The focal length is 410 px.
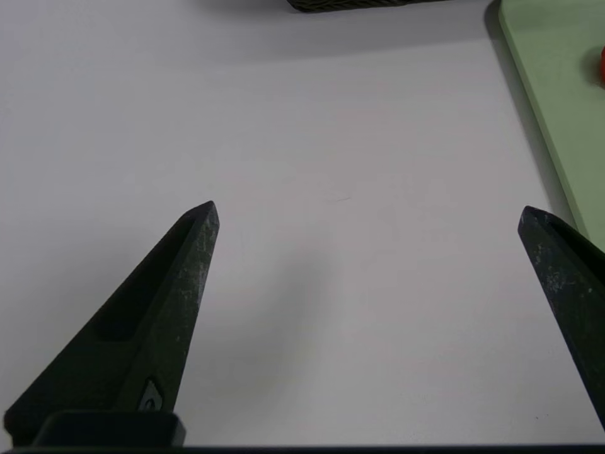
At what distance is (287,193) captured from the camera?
27.9 centimetres

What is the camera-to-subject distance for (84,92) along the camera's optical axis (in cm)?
32.5

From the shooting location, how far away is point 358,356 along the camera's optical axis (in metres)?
0.235

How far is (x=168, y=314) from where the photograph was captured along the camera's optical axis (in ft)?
0.280

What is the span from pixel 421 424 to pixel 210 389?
0.120 m

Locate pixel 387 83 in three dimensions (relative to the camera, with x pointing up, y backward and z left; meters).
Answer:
(0.111, -0.310, -0.066)

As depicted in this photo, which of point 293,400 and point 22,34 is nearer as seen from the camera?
point 293,400

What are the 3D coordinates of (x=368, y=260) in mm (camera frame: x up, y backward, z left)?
(-21, -256, -43)

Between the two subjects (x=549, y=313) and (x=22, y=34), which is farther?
(x=22, y=34)

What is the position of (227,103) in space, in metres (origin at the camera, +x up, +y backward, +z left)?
(0.093, -0.312, 0.056)

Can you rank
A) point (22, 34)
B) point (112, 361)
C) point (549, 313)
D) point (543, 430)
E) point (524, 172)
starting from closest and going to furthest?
point (112, 361)
point (543, 430)
point (549, 313)
point (524, 172)
point (22, 34)

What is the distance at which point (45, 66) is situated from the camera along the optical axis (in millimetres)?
338

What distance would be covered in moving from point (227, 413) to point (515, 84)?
307 mm

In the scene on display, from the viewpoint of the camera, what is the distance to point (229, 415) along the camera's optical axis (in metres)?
0.228

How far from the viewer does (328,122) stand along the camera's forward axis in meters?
0.299

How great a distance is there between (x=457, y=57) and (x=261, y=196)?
0.638 ft

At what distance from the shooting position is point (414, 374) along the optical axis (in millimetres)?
228

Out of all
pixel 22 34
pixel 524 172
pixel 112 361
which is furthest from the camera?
pixel 22 34

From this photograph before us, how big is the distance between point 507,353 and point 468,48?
0.778 feet

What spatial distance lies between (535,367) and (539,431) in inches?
1.33

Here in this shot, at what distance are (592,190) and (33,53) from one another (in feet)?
1.438

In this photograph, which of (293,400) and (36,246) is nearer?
(293,400)

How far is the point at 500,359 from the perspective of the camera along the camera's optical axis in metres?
0.227
